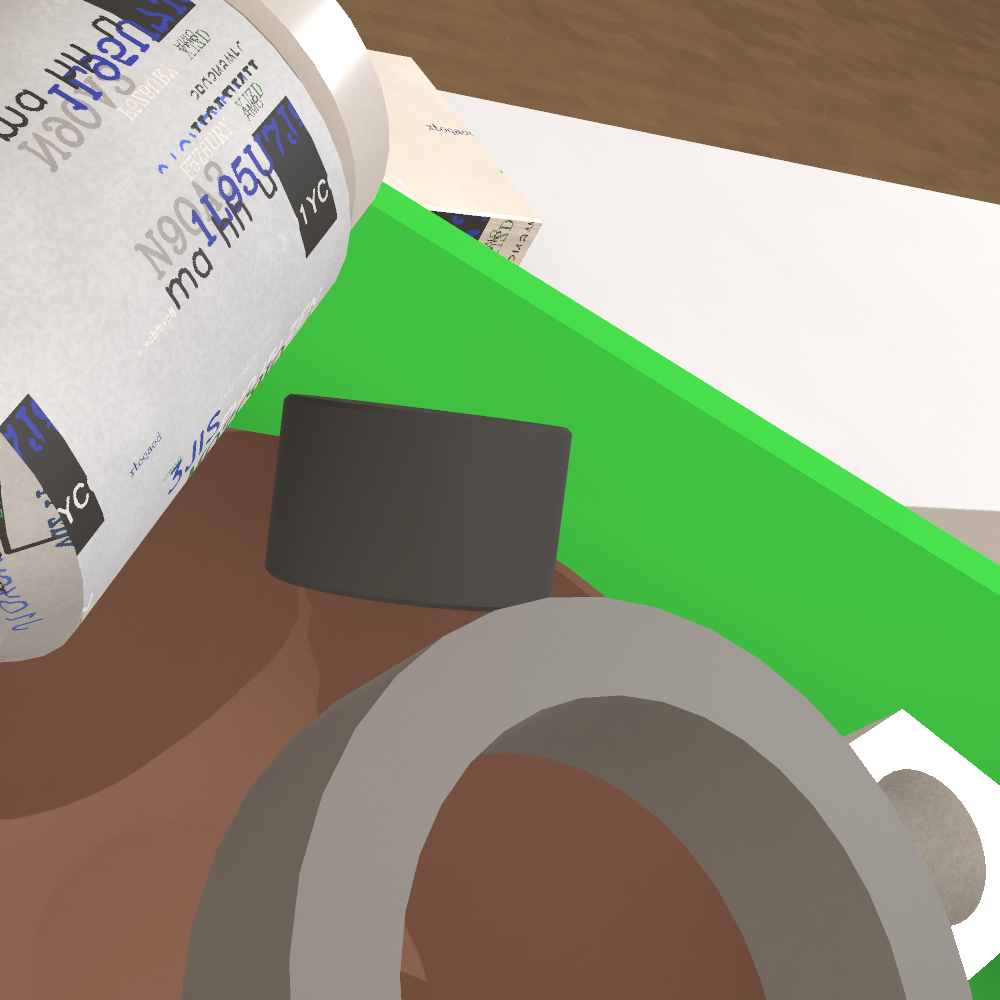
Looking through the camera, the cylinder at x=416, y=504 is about 26.6 centimeters away.
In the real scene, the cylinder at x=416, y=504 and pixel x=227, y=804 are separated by 7.0 centimeters, point to point.
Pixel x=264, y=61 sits 22.3 centimeters from the camera.
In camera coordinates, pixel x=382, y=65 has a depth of 52.0 centimeters.
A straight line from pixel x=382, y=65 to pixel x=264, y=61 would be 30.7 centimeters long.
